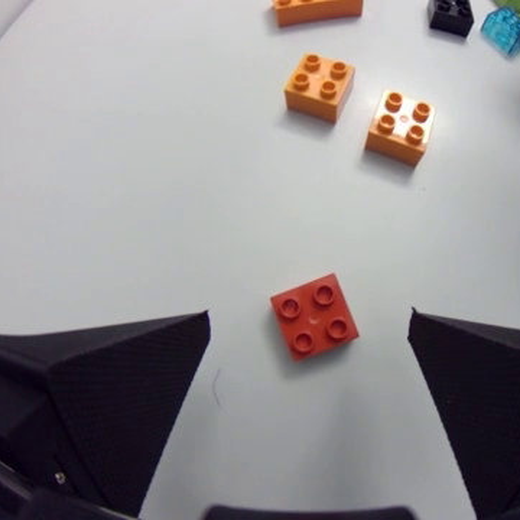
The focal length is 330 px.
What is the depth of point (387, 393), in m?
0.149
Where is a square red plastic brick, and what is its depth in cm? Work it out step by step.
Pixel: (315, 314)
Edge pixels: (301, 284), (327, 351)
Size in the image = sqrt((327 - 301)^2 + (351 - 284)^2) = 72 px
Actual size: about 3.2 cm
Distance from the camera = focal length * actual size / size in the image = 330 * 3.2 / 72 = 14.7 cm
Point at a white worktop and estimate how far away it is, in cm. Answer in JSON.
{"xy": [77, 188], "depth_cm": 18.2}
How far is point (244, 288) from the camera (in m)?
0.164
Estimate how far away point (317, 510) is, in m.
0.135
